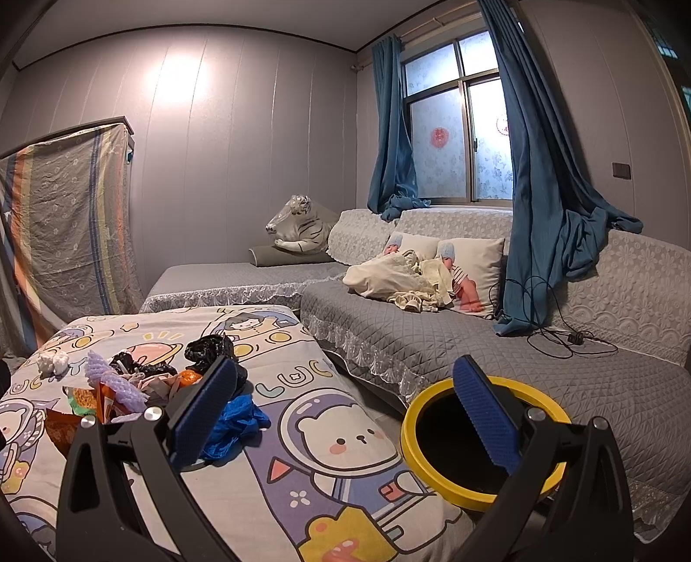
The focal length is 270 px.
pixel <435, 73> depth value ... 5.9 ft
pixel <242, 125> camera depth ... 6.7 ft
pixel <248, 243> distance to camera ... 7.6 ft
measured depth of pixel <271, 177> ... 7.5 ft
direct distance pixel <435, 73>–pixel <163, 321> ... 8.8 ft
